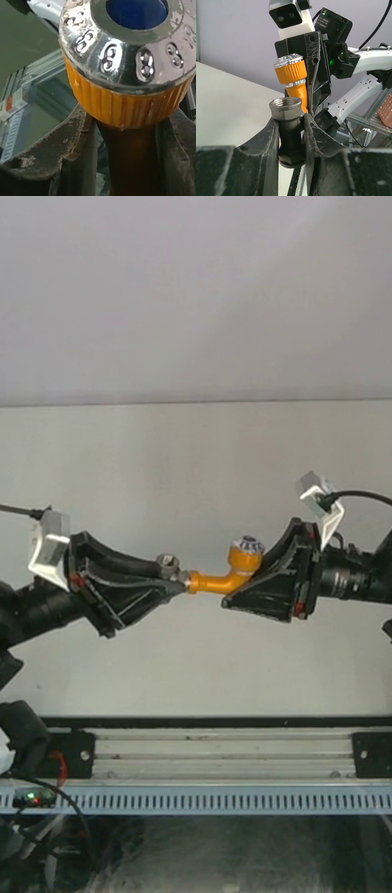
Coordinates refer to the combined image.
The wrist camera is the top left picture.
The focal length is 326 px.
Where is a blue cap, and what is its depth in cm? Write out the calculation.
Position in the image: (136, 8)
Opposite edges: (106, 8), (167, 8)
Size in pixels = 167 - 106 = 61 px
Physical size ≈ 1.5 cm
Distance from the camera = focal length · physical size / size in pixels = 326 · 1.5 / 61 = 8.0 cm
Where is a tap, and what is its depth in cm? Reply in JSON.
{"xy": [132, 147], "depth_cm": 10.3}
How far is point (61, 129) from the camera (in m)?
0.097
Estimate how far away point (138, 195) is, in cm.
11.5
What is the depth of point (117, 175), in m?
0.113
